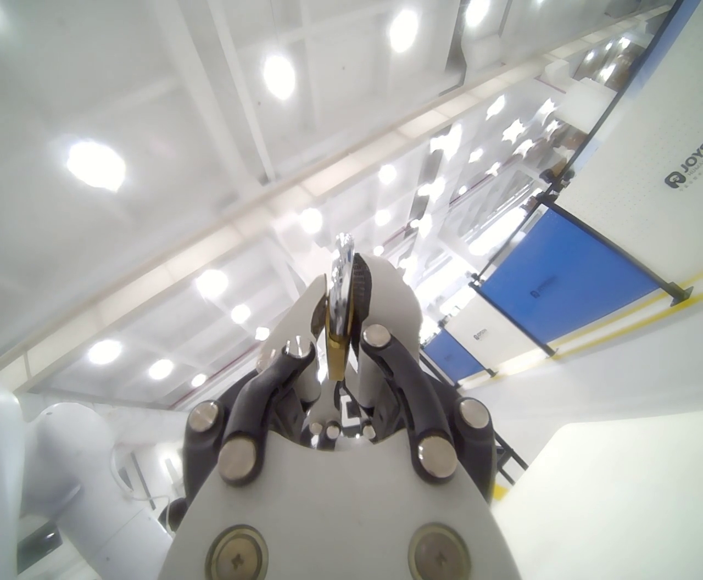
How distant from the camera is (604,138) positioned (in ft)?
4.807

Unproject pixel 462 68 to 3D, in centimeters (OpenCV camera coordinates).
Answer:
(186.3, -328.0, 390.5)

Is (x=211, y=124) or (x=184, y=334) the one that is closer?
(x=211, y=124)

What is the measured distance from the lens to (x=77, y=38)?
155.2cm

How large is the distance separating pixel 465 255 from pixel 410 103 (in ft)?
10.614

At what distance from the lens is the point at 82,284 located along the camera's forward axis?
2.632 metres

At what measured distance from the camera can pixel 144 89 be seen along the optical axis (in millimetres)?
2019

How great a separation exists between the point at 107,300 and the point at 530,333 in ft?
14.894

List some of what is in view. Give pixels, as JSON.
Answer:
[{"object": "brass lock", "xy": [334, 342]}]

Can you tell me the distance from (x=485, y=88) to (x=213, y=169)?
3912mm

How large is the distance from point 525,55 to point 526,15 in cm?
64.5

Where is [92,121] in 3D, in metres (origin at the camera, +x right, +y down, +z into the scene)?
(-1.964, -1.249, 1.931)

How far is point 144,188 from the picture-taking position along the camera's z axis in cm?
249.7

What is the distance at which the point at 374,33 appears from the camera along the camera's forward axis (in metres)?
2.788

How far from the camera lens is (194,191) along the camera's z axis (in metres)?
2.802

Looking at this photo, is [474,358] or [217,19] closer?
[217,19]

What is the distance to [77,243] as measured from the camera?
238.7 centimetres

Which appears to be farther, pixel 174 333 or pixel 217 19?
pixel 174 333
